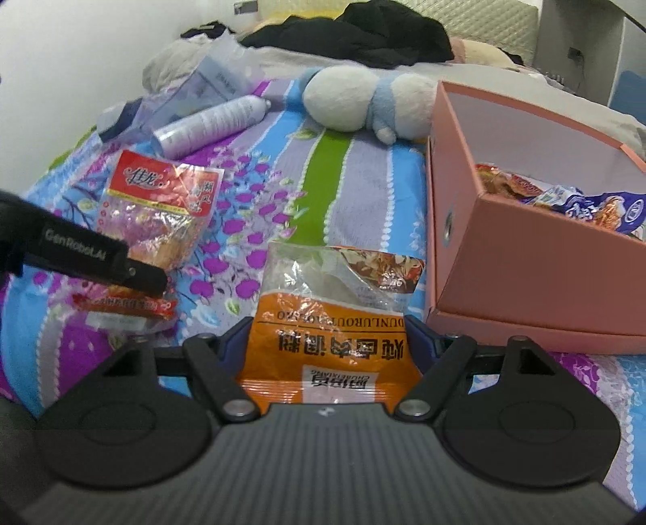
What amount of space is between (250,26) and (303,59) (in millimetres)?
1503

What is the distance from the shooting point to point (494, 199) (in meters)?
0.12

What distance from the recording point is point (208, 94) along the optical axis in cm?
41.9

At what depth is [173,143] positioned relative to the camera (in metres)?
0.38

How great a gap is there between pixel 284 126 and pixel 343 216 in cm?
26.1

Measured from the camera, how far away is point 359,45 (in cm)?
65.4

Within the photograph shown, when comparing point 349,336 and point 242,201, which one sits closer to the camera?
point 349,336

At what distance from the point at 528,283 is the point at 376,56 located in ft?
2.33

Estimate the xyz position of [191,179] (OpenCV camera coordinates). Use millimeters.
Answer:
(-120, -62, 239)

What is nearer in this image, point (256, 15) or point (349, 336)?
point (349, 336)

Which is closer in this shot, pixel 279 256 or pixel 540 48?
pixel 279 256

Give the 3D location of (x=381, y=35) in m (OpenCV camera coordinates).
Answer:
(0.160, -0.636, 0.717)

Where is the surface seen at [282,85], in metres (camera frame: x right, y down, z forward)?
(-0.090, -0.324, 0.525)

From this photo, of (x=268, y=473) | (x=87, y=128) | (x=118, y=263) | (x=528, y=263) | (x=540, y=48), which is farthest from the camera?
(x=540, y=48)

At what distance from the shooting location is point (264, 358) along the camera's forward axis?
0.12 m

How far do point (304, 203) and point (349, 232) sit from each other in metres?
0.07

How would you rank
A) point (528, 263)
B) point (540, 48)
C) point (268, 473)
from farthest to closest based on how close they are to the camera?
point (540, 48), point (528, 263), point (268, 473)

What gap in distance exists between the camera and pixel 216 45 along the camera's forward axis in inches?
15.36

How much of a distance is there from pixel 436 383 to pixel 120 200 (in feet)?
0.85

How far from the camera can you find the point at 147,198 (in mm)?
217

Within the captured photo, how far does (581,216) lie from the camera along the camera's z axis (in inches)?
8.15

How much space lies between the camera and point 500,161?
379 millimetres

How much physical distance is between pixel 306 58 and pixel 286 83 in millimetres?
153
